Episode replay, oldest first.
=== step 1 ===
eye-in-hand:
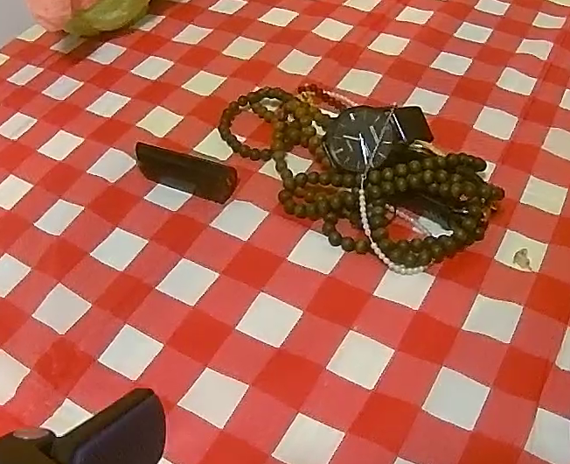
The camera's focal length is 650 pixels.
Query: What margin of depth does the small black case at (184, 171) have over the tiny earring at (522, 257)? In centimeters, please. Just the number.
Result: 5.4
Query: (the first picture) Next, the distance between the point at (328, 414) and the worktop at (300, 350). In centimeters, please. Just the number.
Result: 4.0
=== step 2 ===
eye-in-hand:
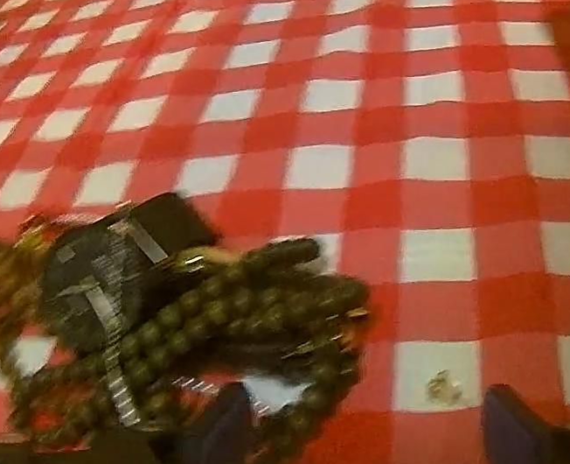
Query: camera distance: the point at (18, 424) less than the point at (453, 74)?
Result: Yes.
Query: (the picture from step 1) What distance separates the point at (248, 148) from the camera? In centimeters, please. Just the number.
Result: 43.4
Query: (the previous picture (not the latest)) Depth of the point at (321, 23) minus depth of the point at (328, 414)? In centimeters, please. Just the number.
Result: 23.4
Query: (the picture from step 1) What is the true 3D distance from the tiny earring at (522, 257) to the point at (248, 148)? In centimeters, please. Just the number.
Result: 19.2
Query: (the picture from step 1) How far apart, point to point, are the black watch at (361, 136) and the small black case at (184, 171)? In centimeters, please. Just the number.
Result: 11.4
